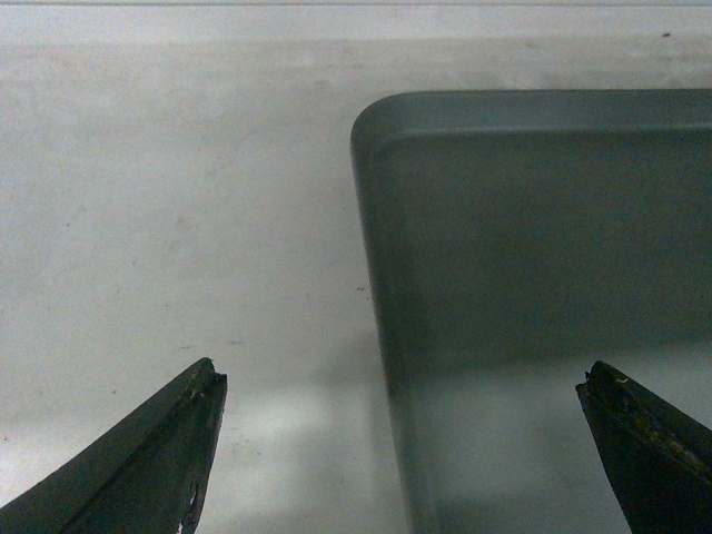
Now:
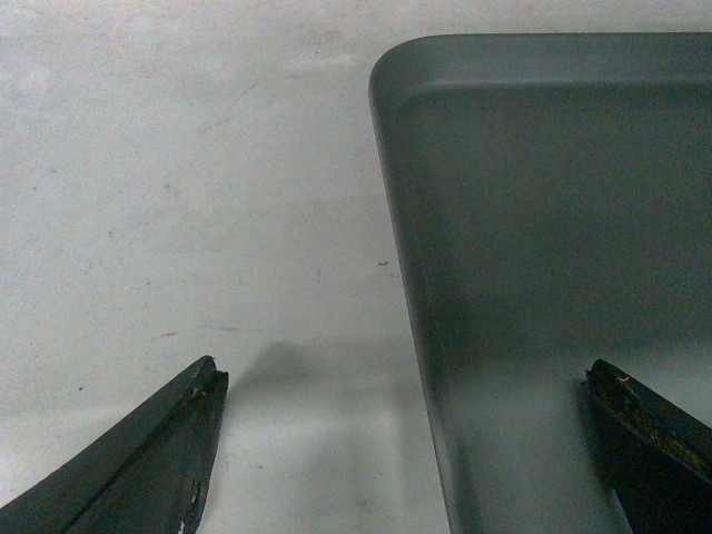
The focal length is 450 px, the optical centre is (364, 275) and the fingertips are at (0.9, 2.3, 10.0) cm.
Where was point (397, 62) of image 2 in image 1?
[374, 116]
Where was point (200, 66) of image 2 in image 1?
[206, 113]
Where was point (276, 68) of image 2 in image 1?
[272, 115]
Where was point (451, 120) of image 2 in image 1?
[422, 168]
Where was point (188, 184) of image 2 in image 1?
[198, 220]
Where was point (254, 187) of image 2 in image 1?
[253, 222]
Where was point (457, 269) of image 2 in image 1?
[422, 296]
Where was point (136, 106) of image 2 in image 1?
[152, 150]
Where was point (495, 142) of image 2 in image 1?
[461, 181]
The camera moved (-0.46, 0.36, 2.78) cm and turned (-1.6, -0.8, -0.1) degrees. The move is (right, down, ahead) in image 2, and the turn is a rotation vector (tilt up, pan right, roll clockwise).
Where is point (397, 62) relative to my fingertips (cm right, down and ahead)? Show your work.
Same point in image 1: (374, 116)
Lens distortion: small
With the camera's turn undone = (374, 116) rotated by (1.6, 0.8, 0.1) degrees = (381, 102)
Parallax in y = 102 - 62 = 40 px
Pixels from centre = 102 - 275 = -173 px
Depth = (focal length * move down - pixels from centre * move ahead) / parallax = (450 * 0.36 - (-173) * 2.78) / 40 = (162 - (-480.94)) / 40 = 642.94 / 40 = 16.1 cm
Right of the camera = (x - centre x) * depth / focal length = (397 - 364) * 16.1 / 450 = 1.2 cm
Down from the camera = (y - centre y) * depth / focal length = (62 - 275) * 16.1 / 450 = -7.6 cm
From the fingertips = (right, down, depth) - fingertips = (1.2, -7.6, 16.1) - (0.9, 2.3, 10.0) = (0.3, -9.9, 6.1) cm
Would the fingertips close on that exact spot? no
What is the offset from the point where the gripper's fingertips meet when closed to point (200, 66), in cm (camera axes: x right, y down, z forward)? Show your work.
Same point in image 1: (206, 113)
Lens distortion: small
With the camera's turn undone = (206, 113) rotated by (1.6, 0.8, 0.1) degrees = (212, 99)
Parallax in y = 99 - 66 = 33 px
Pixels from centre = 99 - 275 = -176 px
Depth = (focal length * move down - pixels from centre * move ahead) / parallax = (450 * 0.36 - (-176) * 2.78) / 33 = (162 - (-489.28)) / 33 = 651.28 / 33 = 19.7 cm
Right of the camera ≈ -7.2 cm
Down from the camera ≈ -9.3 cm
From the fingertips = (right, down, depth) - fingertips = (-7.2, -9.3, 19.7) - (0.9, 2.3, 10.0) = (-8.1, -11.6, 9.7) cm
Would the fingertips close on that exact spot? no
